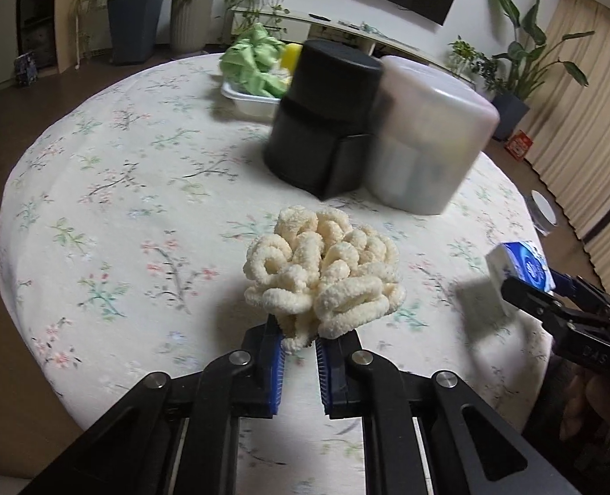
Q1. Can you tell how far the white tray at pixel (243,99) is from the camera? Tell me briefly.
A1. About 9.7 inches.

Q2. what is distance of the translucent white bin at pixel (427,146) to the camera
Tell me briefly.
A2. About 7.6 inches.

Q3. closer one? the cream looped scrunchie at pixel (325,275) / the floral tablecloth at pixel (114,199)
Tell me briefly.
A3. Should be the cream looped scrunchie.

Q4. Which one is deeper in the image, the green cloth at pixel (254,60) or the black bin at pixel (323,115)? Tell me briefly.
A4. The green cloth sits farther back.

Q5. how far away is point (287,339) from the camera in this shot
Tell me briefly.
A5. 3.7 inches, roughly.

